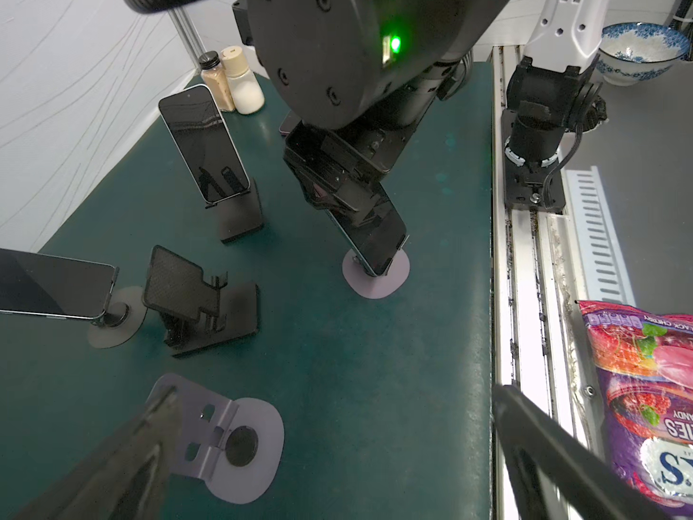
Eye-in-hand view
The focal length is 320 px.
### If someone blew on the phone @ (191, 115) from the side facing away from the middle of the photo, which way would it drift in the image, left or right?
Right.

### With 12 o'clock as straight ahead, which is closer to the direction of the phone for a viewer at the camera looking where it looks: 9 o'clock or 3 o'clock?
9 o'clock.

